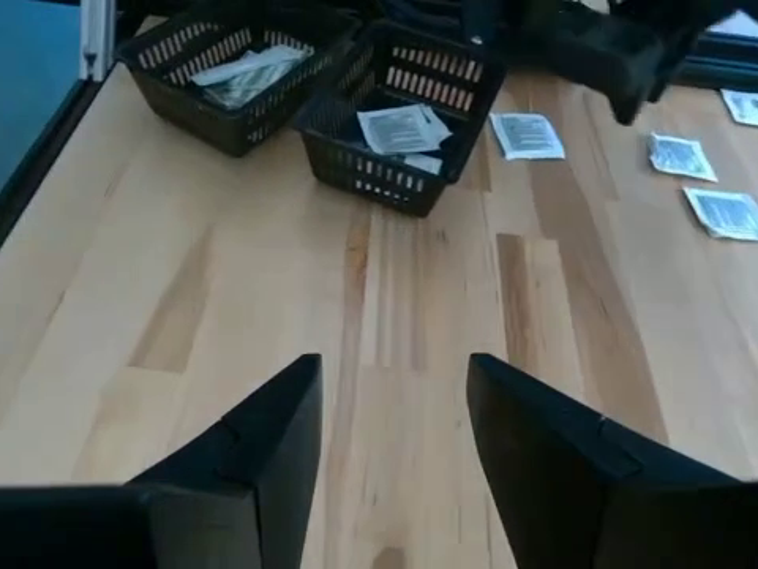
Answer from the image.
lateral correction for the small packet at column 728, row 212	right
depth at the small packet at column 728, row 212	0.39 m
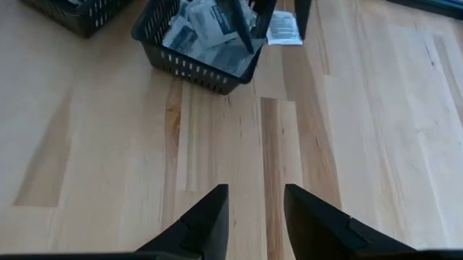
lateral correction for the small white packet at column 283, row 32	right
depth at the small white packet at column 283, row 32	0.35 m
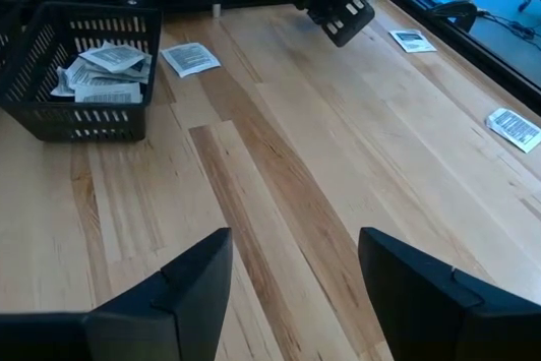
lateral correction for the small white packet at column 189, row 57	left
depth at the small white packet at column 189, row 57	0.38 m
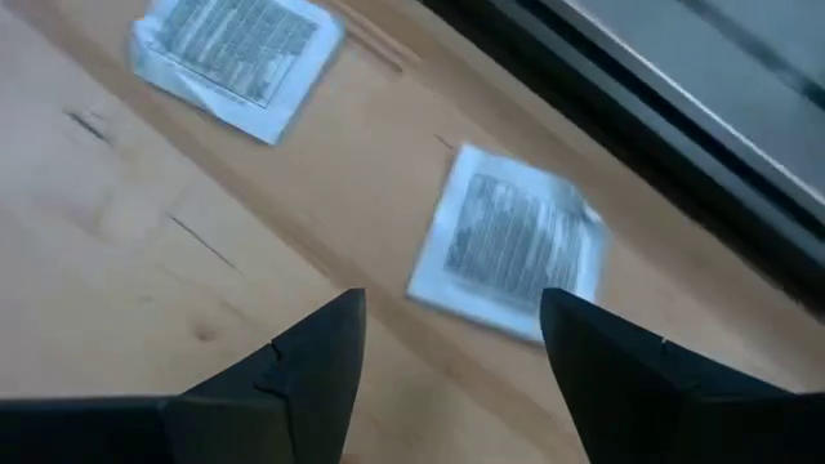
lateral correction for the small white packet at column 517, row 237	right
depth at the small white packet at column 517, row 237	0.14 m
